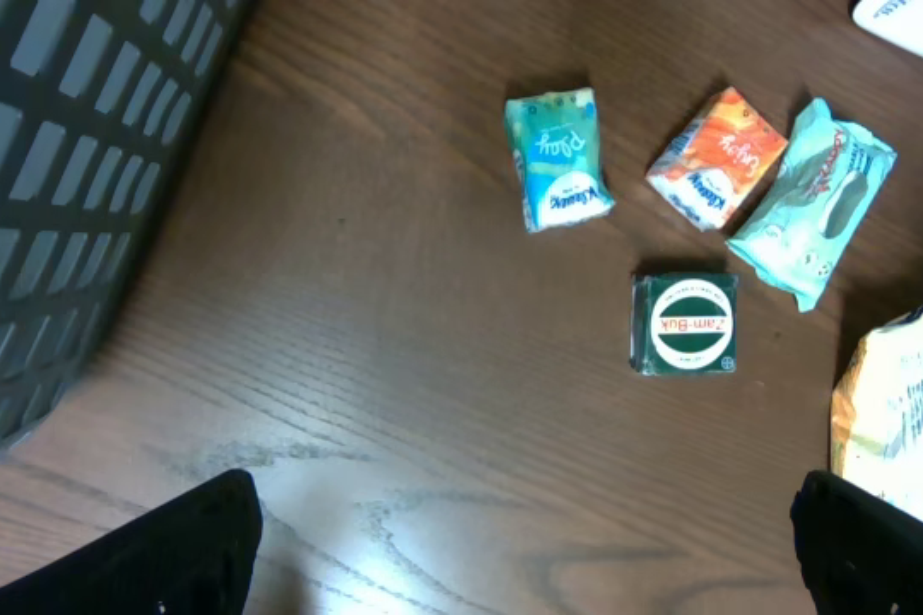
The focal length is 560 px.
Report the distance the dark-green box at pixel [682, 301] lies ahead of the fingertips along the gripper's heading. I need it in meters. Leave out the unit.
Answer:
0.237
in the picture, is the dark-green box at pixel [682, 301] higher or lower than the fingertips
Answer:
higher
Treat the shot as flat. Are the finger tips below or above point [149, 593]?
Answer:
above
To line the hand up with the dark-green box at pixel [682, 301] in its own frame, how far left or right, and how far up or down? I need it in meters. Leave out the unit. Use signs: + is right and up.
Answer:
0.098, -0.073
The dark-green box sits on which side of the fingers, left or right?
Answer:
right
